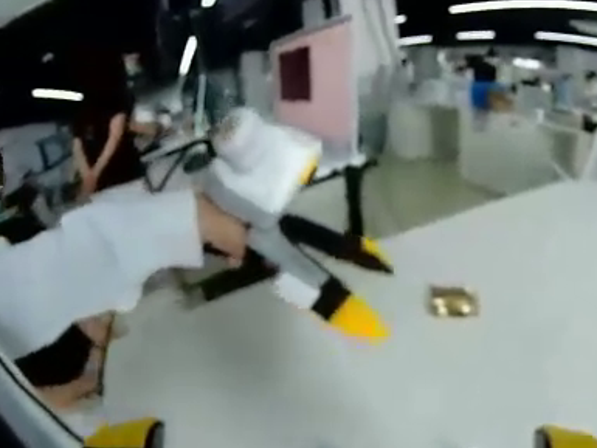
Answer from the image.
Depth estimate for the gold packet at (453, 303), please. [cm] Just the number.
36.4
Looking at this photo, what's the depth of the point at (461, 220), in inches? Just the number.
22.4
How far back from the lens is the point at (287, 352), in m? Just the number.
0.343
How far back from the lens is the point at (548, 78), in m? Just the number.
2.845
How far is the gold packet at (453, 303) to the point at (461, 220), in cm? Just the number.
25.7
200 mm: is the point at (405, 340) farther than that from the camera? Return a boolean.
True
